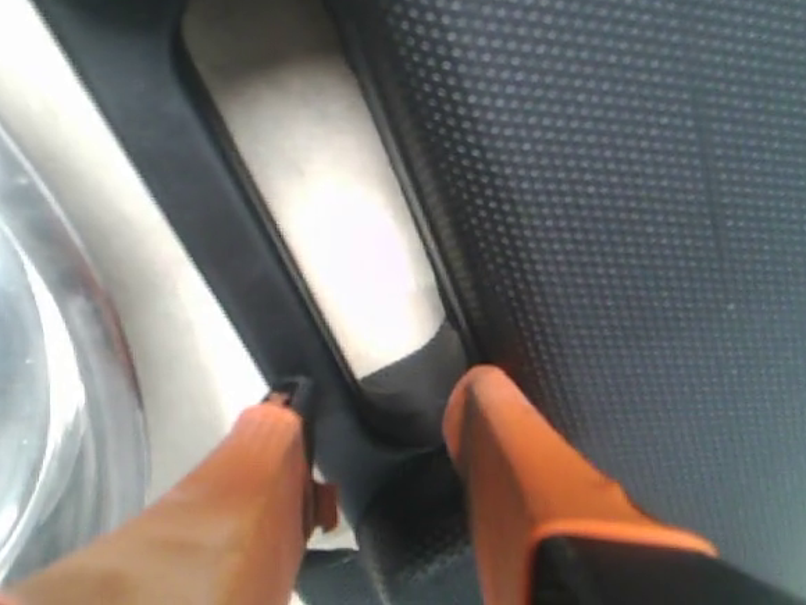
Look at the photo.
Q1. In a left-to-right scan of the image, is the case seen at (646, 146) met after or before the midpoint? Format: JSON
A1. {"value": "after"}

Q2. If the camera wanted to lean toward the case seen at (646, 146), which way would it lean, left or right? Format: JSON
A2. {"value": "right"}

